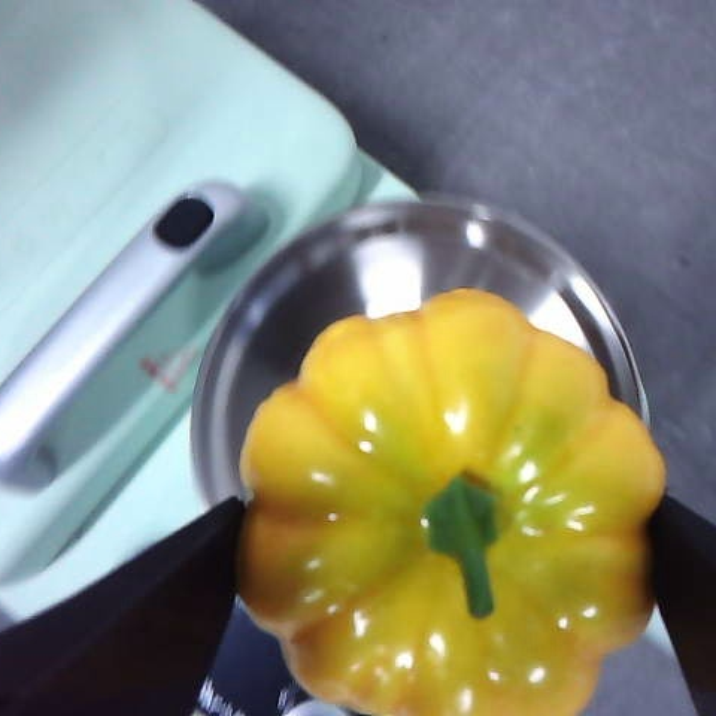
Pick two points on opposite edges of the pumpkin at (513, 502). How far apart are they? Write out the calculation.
Real size ≈ 6.4 cm
Edges: (251, 502), (658, 502)
Apparent size = 658 - 251 = 407 px
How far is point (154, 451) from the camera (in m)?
0.304
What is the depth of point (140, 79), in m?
0.295
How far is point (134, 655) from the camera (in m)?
0.086
